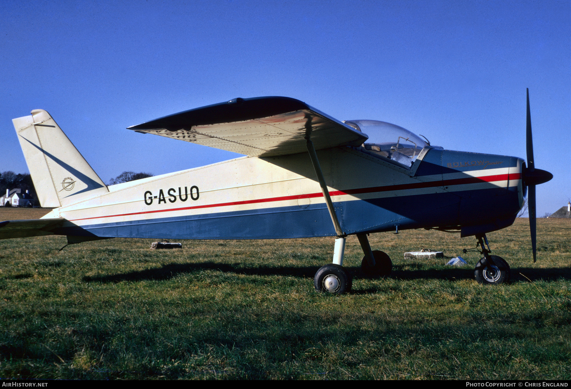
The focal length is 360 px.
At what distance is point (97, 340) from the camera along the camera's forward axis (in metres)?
3.09

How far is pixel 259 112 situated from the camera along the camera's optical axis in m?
4.46

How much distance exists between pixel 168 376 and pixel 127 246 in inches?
466

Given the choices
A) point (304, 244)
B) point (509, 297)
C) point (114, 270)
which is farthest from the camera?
point (304, 244)

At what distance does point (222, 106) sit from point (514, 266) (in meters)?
7.40

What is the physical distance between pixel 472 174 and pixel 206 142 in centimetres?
435

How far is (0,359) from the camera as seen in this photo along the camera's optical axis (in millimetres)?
2625

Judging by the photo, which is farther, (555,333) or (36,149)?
(36,149)

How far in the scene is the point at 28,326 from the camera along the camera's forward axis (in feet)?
11.4

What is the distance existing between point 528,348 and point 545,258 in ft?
26.3

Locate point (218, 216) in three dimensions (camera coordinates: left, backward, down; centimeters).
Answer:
(130, -704, 43)

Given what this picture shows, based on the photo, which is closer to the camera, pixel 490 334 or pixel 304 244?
pixel 490 334

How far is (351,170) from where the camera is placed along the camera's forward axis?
6316 millimetres

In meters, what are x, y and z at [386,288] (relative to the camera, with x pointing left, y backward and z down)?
(-1.59, -5.74, 1.48)

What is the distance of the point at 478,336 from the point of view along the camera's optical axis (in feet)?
10.5

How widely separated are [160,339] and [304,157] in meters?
4.15

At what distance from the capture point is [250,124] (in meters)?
5.00

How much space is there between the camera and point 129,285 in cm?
619

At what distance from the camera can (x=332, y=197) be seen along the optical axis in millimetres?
6395

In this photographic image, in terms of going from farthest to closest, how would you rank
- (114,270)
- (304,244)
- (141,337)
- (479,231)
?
(304,244) > (114,270) > (479,231) > (141,337)

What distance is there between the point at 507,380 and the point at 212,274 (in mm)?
5359

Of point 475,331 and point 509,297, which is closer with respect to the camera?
point 475,331

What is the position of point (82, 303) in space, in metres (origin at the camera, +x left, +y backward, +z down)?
(2.76, -4.94, 1.48)
